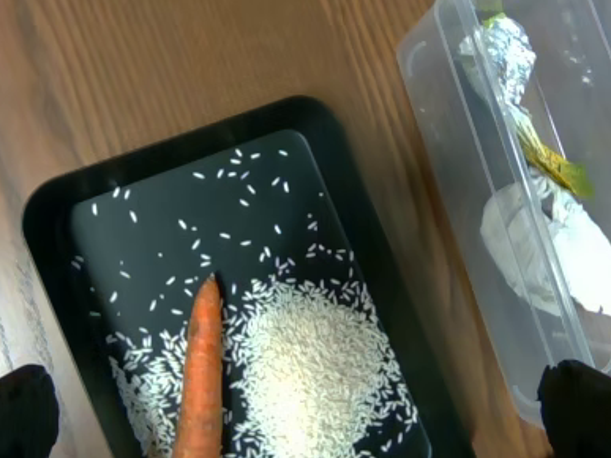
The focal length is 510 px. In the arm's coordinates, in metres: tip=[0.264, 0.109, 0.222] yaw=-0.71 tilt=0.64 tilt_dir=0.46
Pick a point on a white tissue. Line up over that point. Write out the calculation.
White tissue: pixel (605, 289)
Spot straight below the gripper: (187, 307)
Gap right in the image: about 0.280 m
Gap up in the image: about 0.011 m
Image right, in the arm's axes = (cos(yaw), sin(yaw)) = (cos(-0.71), sin(-0.71)) = (0.758, -0.652)
Image up, in the arm's axes = (-sin(yaw), cos(yaw)) = (0.652, 0.758)
Move = gap right * image right + gap up * image up = 0.280 * (0.758, -0.652) + 0.011 * (0.652, 0.758) = (0.219, -0.174) m
Goal = tip + move = (0.264, 0.109) + (0.219, -0.174) = (0.483, -0.065) m
Length of the move = sqrt(0.219^2 + (-0.174)^2) = 0.280 m
Already lined up (within 0.02 m)? 0.280 >= 0.02, so no
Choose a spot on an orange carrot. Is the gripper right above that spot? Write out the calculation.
Orange carrot: pixel (199, 435)
Spot straight below the gripper: (187, 307)
Gap right in the image: about 0.007 m
Gap up in the image: about -0.071 m
Image right, in the arm's axes = (cos(yaw), sin(yaw)) = (cos(-0.71), sin(-0.71)) = (0.758, -0.652)
Image up, in the arm's axes = (-sin(yaw), cos(yaw)) = (0.652, 0.758)
Move = gap right * image right + gap up * image up = 0.007 * (0.758, -0.652) + (-0.071) * (0.652, 0.758) = (-0.041, -0.058) m
Goal = tip + move = (0.264, 0.109) + (-0.041, -0.058) = (0.223, 0.051) m
Length of the move = sqrt((-0.041)^2 + (-0.058)^2) = 0.071 m
Lined up (within 0.02 m)? 0.071 >= 0.02, so no
